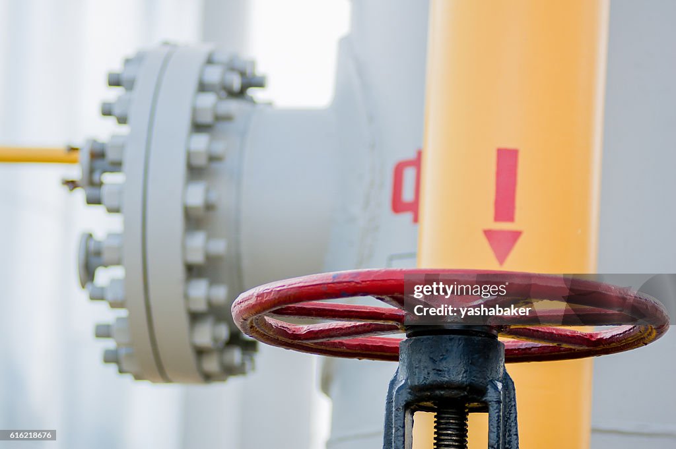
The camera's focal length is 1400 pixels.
### In the real world, how long is the red valve handwheel located at (391,289)? In centimeters, please.
30.0 cm

